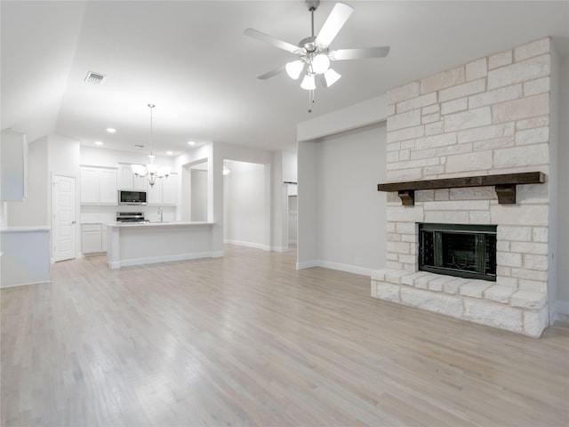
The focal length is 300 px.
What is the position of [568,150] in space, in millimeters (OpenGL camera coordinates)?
(3232, 713, -3416)

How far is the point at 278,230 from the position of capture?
29.3 ft

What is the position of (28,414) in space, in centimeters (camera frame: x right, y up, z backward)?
(-150, -118, -176)

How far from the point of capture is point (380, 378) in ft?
7.07

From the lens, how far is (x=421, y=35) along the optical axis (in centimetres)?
305

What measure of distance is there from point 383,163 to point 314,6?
313 cm

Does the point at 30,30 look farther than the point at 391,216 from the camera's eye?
No

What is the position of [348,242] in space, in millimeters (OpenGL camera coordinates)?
(1236, -562, -5840)

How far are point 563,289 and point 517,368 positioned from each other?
1.89 m

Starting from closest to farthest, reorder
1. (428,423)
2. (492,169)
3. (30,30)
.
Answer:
(428,423), (30,30), (492,169)

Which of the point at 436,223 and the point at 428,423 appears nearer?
the point at 428,423

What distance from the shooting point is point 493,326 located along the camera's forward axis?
3.08 meters

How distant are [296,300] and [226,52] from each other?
3142 mm

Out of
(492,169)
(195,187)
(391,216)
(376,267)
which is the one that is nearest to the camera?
(492,169)

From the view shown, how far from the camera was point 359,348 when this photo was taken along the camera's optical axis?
2623mm

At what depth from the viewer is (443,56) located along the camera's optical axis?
3.48 meters

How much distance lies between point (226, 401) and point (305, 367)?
2.19ft

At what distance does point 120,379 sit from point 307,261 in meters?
4.46

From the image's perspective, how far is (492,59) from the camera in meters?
3.44

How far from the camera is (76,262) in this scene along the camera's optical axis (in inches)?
273

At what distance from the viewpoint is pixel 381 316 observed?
11.2ft

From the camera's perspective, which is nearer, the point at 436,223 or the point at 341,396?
the point at 341,396

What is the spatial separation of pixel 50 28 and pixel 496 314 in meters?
5.06
